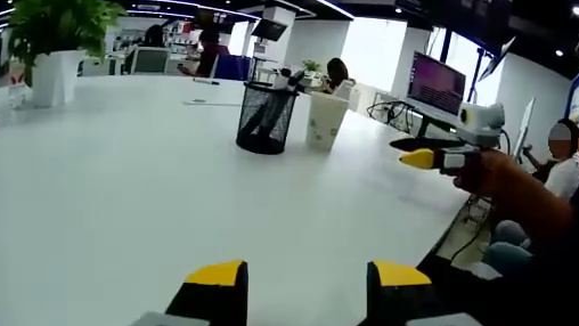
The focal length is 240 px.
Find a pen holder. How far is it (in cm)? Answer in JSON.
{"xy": [267, 108], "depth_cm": 33.8}
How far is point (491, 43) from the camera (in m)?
0.805
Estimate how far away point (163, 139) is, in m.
0.325
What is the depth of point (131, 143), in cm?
28.5
